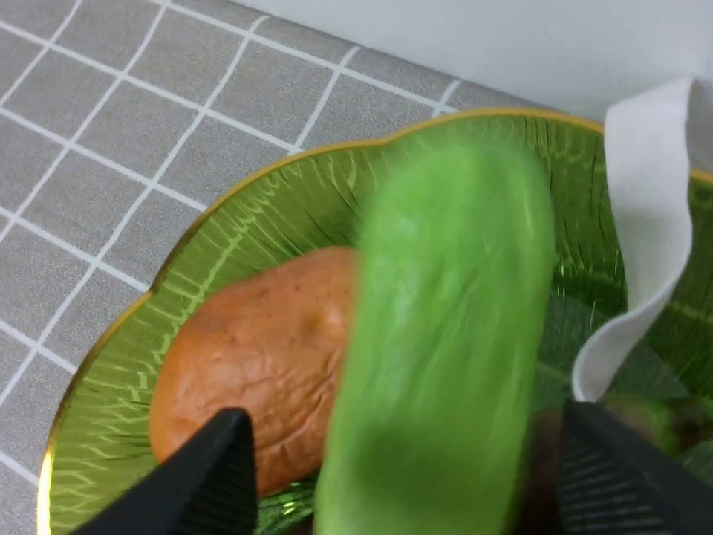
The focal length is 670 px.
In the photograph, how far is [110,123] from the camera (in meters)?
0.301

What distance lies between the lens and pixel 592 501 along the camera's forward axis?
0.103 meters

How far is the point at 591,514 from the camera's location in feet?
0.340

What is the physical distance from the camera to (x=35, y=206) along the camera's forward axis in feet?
0.951

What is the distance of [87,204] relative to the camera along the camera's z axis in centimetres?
28.6

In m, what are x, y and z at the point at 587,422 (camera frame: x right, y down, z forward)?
(0.039, 0.026, 0.112)

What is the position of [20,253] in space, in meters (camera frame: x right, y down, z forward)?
(-0.139, -0.006, 0.282)

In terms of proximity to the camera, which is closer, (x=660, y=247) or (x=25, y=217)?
(x=660, y=247)

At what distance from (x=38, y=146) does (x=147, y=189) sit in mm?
59

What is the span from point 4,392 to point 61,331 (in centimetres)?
3.0

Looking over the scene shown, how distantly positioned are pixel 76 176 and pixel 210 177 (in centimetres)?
6.0

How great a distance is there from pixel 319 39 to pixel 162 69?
0.073m

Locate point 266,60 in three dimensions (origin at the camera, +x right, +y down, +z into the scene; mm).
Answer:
(-40, -92, 300)

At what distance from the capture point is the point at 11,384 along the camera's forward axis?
10.25 inches

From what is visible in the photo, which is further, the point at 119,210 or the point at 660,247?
the point at 119,210

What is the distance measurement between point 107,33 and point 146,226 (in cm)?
10.7

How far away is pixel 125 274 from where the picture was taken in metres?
0.271

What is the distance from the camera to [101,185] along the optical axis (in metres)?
0.289

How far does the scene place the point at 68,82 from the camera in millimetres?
313

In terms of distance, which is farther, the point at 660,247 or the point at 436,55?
the point at 436,55

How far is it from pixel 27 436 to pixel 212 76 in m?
0.167
